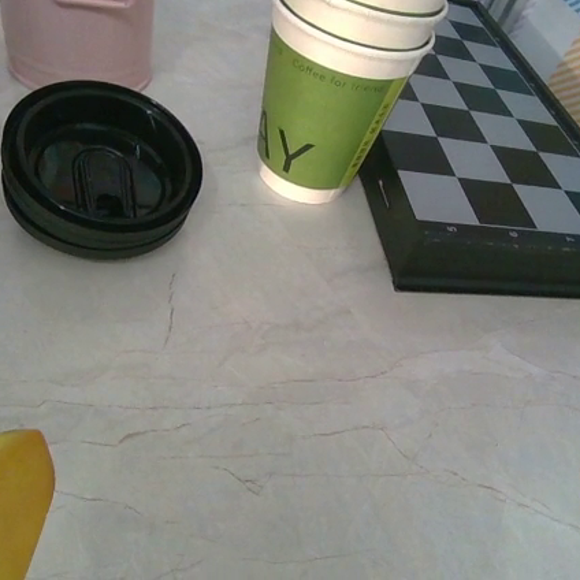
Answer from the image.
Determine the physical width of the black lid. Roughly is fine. approximately 89 millimeters
